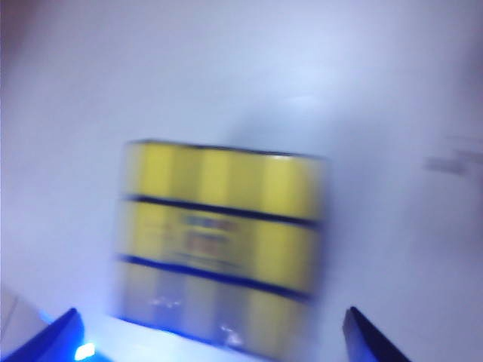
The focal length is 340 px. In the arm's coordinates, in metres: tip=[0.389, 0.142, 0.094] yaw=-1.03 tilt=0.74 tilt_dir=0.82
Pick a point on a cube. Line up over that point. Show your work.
Cube: pixel (219, 250)
Going straight down, the gripper lands at: (220, 309)
Error right in the picture ≈ -0.001 m
Error up in the picture ≈ 0.017 m
Picture right, in the arm's axes = (cos(yaw), sin(yaw)) = (cos(-1.03), sin(-1.03)) = (0.515, -0.857)
Picture up, in the arm's axes = (-sin(yaw), cos(yaw)) = (0.857, 0.515)
Move = error right × picture right + error up × picture up = -0.001 × (0.515, -0.857) + 0.017 × (0.857, 0.515) = (0.014, 0.010) m
Target = tip + move = (0.389, 0.142) + (0.014, 0.010) = (0.403, 0.152) m
Distance to move = √(0.014² + 0.010²) = 0.017 m
Lined up before moving (within 0.02 m)? 0.017 < 0.02, so yes
